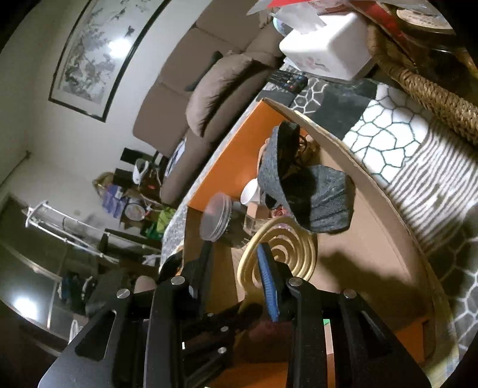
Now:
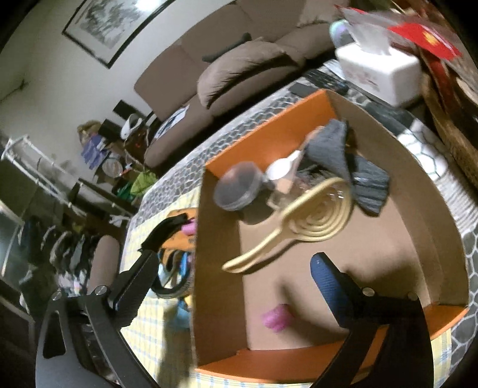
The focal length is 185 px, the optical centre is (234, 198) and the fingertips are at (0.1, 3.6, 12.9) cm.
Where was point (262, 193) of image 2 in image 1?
[237, 220]
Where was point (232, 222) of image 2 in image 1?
[222, 250]
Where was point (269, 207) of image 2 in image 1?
[245, 232]
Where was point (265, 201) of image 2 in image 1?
[241, 226]
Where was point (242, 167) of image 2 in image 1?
[215, 199]
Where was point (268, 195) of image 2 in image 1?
[243, 220]
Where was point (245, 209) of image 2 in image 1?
[228, 237]
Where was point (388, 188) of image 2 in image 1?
[348, 189]
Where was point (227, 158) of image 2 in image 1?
[203, 192]
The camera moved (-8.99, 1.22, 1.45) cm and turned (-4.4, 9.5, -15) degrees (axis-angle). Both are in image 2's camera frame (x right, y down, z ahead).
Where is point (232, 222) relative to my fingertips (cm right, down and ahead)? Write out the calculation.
In image 1: (222, 250)
Lens distortion: small
With the camera's turn undone = (222, 250) rotated by (4.4, -9.5, 15) degrees = (180, 227)
Disparity in x = 180 - 232 = -52 px
Pixels from centre = 180 - 234 = -54 px
Depth = (focal length · move right - pixels from centre · move ahead) / disparity = (185 · (-8.99) - (-54) · 1.45) / (-52) = (-1663.15 - (-78.3)) / (-52) = -1584.85 / (-52) = 30.5 cm
Right of the camera = (x - centre x) · depth / focal length = (232 - 234) · 30.5 / 185 = -0.3 cm
Down from the camera = (y - centre y) · depth / focal length = (222 - 198) · 30.5 / 185 = 4.0 cm
From the fingertips = (right, down, depth) - fingertips = (-0.3, 4.0, 30.5) - (0.1, 3.6, 12.9) = (-0.4, 0.4, 17.6) cm
Would the fingertips close on that exact spot? no
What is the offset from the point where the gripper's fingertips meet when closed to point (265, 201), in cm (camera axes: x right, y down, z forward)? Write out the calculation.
In image 1: (241, 226)
Lens distortion: small
With the camera's turn undone = (241, 226) rotated by (4.4, -9.5, 15) degrees = (205, 209)
Disparity in x = 205 - 265 = -60 px
Pixels from centre = 205 - 234 = -29 px
Depth = (focal length · move right - pixels from centre · move ahead) / disparity = (185 · (-8.99) - (-29) · 1.45) / (-60) = (-1663.15 - (-42.05)) / (-60) = -1621.1 / (-60) = 27.0 cm
Right of the camera = (x - centre x) · depth / focal length = (265 - 234) · 27.0 / 185 = 4.5 cm
Down from the camera = (y - centre y) · depth / focal length = (201 - 198) · 27.0 / 185 = 0.4 cm
From the fingertips = (right, down, depth) - fingertips = (4.5, 0.4, 27.0) - (0.1, 3.6, 12.9) = (4.4, -3.2, 14.1) cm
Would the fingertips close on that exact spot? no
